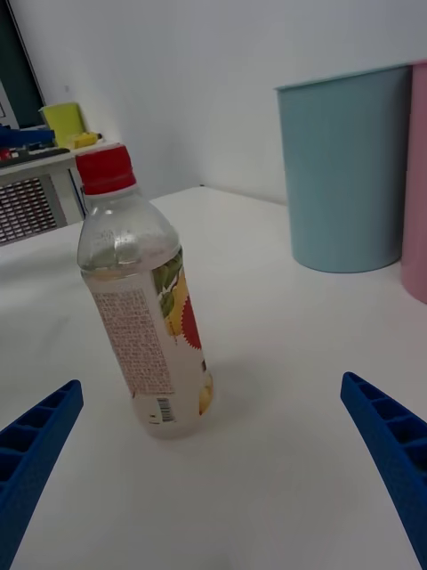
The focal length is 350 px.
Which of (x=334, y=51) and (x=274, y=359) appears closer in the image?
(x=274, y=359)

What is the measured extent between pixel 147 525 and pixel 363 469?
0.463 ft

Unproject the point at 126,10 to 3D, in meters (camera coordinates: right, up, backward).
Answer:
(-0.242, 0.807, -1.005)

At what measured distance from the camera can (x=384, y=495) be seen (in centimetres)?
20.6

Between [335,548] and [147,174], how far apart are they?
1376 mm

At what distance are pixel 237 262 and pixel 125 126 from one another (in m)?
1.121

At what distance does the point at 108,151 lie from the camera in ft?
0.629

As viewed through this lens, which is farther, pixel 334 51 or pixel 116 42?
pixel 116 42

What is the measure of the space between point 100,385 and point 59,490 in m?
0.104

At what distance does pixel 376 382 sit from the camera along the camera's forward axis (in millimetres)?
282

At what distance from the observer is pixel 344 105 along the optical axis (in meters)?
0.346

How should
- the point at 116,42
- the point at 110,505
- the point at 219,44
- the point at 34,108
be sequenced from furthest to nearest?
the point at 34,108 → the point at 116,42 → the point at 219,44 → the point at 110,505

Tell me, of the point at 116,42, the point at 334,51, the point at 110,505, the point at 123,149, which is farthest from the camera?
the point at 116,42

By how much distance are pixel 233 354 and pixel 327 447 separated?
0.128m

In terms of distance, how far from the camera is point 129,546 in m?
0.206

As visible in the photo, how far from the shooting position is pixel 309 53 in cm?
54.4

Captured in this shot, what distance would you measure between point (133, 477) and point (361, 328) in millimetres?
245

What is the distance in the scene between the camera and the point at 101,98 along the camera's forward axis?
151.4cm

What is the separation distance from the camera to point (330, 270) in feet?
1.472

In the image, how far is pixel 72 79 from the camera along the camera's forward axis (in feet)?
5.925

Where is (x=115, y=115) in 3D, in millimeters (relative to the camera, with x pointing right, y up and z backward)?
(-394, 717, -1445)

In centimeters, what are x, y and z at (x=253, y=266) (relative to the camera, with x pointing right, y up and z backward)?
(6.2, 3.0, -50.7)

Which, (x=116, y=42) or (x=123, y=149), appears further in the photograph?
(x=116, y=42)
